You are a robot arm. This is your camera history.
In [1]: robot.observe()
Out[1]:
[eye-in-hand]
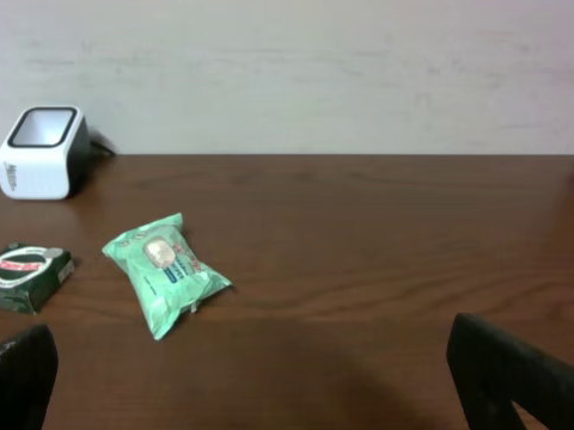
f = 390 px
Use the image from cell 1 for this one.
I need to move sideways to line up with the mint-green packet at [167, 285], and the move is 6.2cm left.
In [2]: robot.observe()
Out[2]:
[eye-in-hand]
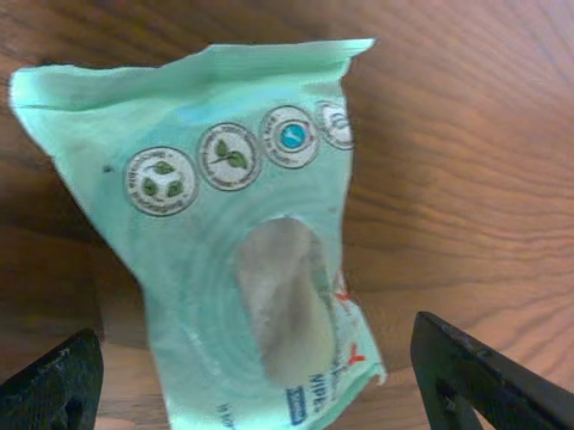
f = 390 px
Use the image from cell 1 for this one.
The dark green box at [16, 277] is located 29.8cm from the end effector's fingertips.
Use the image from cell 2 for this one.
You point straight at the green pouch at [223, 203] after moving 0.4cm left and 4.0cm up.
